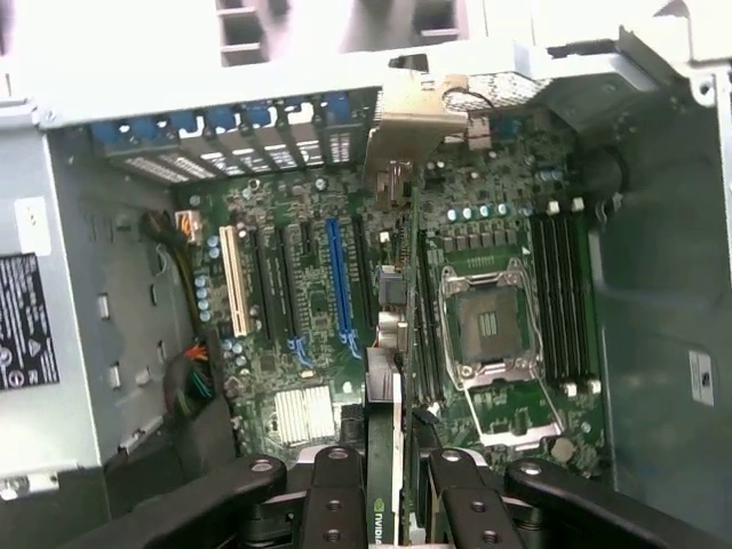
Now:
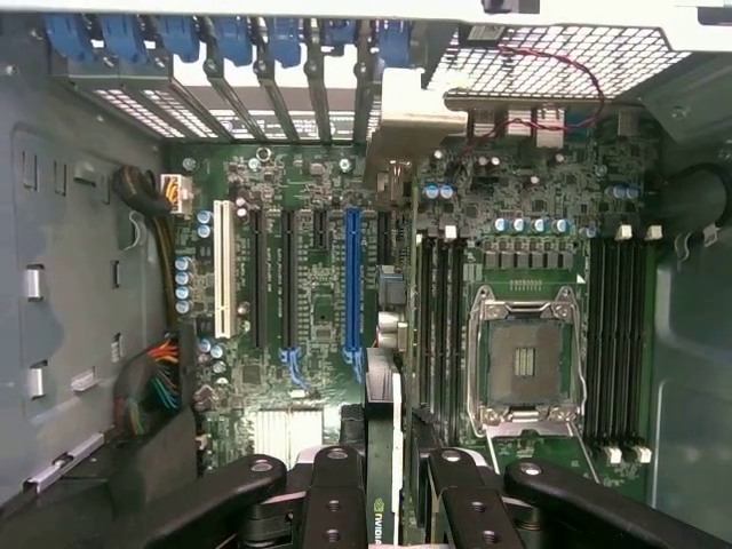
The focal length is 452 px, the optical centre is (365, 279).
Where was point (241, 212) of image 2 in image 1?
[242, 233]
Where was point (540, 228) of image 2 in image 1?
[485, 213]
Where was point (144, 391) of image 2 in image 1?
[186, 384]
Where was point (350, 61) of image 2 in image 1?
[308, 114]
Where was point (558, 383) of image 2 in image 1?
[519, 338]
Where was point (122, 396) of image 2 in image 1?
[171, 387]
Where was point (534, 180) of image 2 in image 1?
[474, 175]
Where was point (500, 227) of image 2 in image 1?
[452, 216]
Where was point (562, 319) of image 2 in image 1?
[514, 285]
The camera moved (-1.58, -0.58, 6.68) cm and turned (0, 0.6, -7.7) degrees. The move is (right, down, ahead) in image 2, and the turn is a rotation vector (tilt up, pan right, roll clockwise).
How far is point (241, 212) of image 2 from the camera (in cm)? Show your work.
Same point in image 1: (242, 233)
Lens distortion: small
Corrected for the turn = (242, 233) rotated by (0, -0.6, 7.7) degrees = (244, 216)
Parallax in y = 216 - 212 = 4 px, too small to triangulate
Depth ~ 28.2 cm
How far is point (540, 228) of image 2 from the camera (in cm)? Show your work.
Same point in image 1: (485, 213)
Lens distortion: small
Corrected for the turn = (485, 213) rotated by (0, -0.6, 7.7) degrees = (488, 229)
Parallax in x = 488 - 540 = -52 px
Pixels from centre = 488 - 365 = 123 px
Depth = (focal length * move right - pixels from centre * move ahead) / parallax = (452 * (-1.58) - 123 * 6.68) / (-52) = (-714.16 - 821.64) / (-52) = -1535.8 / (-52) = 29.5 cm
